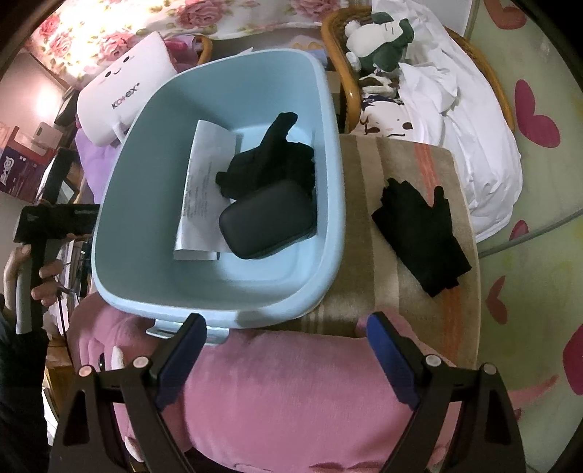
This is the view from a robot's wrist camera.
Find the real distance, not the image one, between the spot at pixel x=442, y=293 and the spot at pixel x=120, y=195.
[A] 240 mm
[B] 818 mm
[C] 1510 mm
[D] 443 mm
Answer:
D
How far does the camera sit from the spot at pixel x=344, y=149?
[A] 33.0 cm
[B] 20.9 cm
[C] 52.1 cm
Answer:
A
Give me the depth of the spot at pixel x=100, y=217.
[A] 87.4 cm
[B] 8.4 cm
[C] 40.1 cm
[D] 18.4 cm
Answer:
D
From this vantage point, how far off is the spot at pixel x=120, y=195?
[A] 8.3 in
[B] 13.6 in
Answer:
A
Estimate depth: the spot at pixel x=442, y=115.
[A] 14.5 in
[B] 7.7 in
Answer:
A
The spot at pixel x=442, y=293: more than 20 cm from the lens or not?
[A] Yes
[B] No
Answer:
A
